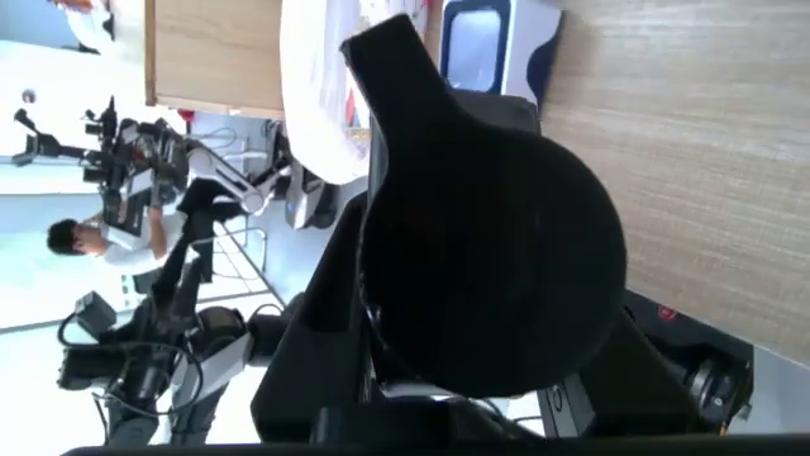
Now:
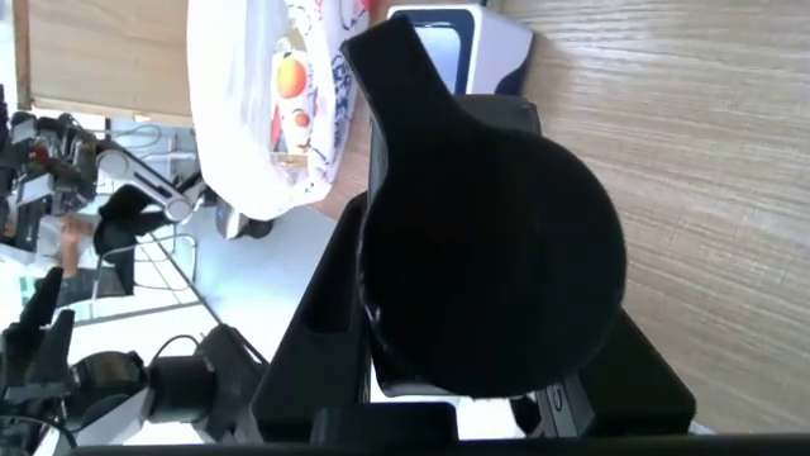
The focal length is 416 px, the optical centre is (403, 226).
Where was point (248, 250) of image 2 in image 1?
[313, 240]
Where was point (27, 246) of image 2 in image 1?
[134, 231]
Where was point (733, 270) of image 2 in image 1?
[719, 185]
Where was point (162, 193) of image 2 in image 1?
[239, 187]
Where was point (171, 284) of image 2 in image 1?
[243, 274]
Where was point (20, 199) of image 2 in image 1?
[130, 191]
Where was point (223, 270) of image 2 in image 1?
[290, 260]
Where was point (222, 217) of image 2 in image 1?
[290, 209]
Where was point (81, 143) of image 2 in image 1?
[174, 143]
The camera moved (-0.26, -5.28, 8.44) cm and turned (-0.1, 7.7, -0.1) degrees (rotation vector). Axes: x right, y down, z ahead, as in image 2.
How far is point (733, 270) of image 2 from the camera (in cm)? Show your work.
In image 1: (719, 185)
Lens distortion: small
Corrected for the turn = (719, 185) rotated by (0.1, -7.7, 0.1) degrees = (639, 188)
Disparity in x = 639 - 733 = -94 px
Pixels from centre = 639 - 403 = 236 px
Depth = (focal length · move right - pixels from centre · move ahead) / disparity = (416 · (-0.26) - 236 · 8.44) / (-94) = (-108.16 - 1991.84) / (-94) = -2100 / (-94) = 22.3 cm
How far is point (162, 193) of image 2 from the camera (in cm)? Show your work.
In image 1: (239, 187)
Lens distortion: small
Corrected for the turn = (239, 187) rotated by (0.1, -7.7, 0.1) degrees = (170, 183)
Disparity in y = 183 - 193 = -10 px
Pixels from centre = 183 - 226 = -43 px
Depth = (focal length · move down - pixels from centre · move ahead) / disparity = (416 · (-5.28) - (-43) · 8.44) / (-10) = (-2196.48 - (-362.92)) / (-10) = -1833.56 / (-10) = 183.4 cm
